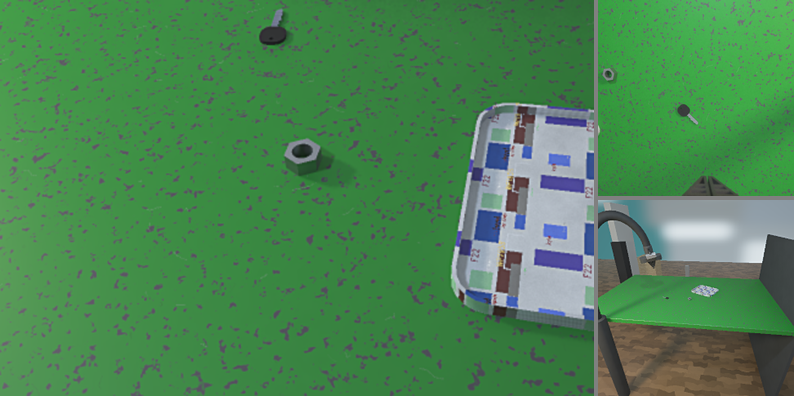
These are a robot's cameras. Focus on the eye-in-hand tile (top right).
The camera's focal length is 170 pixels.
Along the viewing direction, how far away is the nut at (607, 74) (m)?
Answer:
Approximately 0.375 m.
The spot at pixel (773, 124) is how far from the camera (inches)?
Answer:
Approximately 14.1 in.
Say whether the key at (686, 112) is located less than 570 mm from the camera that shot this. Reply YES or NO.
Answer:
YES.
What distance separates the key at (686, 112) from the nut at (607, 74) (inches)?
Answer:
Approximately 7.8 in.
